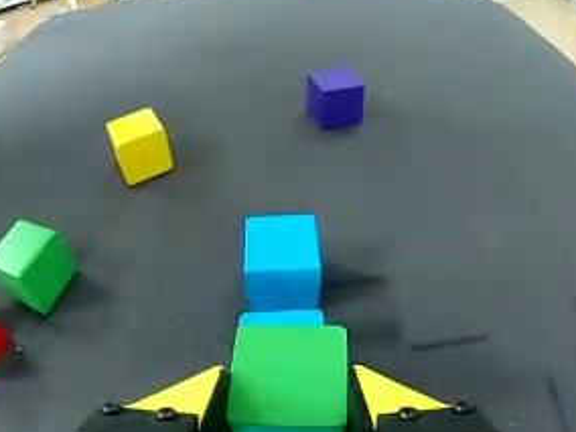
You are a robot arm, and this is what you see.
Looking at this image, is the purple cube @ x=337, y=90 too wide for a gripper whose fingers open to 2 cm?

Yep

To bring the yellow cube @ x=138, y=138 to the light-blue cube @ x=282, y=242, should the robot move it toward the left or the right side of the image?

Right

If the light-blue cube @ x=282, y=242 is the reference, is the purple cube @ x=337, y=90 farther from the camera or closer?

Farther

Using the wrist camera's axes, express the position of the purple cube @ x=337, y=90 relative to the green cube @ x=31, y=260 as left/right, up/down and forward/back distances. In centimetres, please.

Right: 14.5 cm / up: 10.0 cm / forward: 9.8 cm

To head to the purple cube @ x=337, y=90, should the light-blue cube @ x=282, y=242 move down or up in the image?

Up

